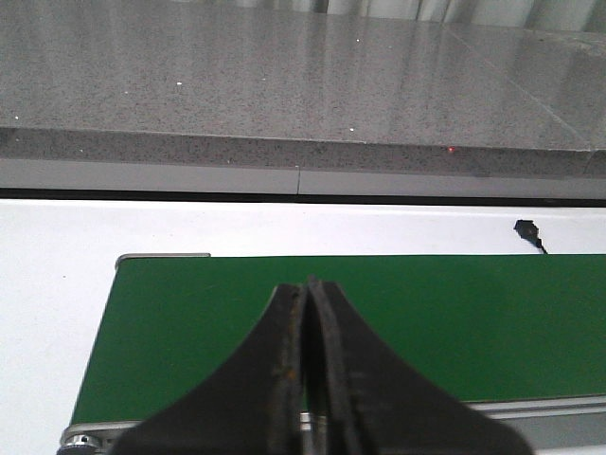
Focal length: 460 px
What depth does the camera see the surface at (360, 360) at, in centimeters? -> Approximately 7.7 cm.
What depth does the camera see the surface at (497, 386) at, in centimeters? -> Approximately 33.5 cm.
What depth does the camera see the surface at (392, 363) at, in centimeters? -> Approximately 7.6 cm.
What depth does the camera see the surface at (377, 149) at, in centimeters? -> Approximately 57.6 cm.
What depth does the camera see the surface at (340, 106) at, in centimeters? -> Approximately 65.0 cm.
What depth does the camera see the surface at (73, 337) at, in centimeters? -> Approximately 41.7 cm.
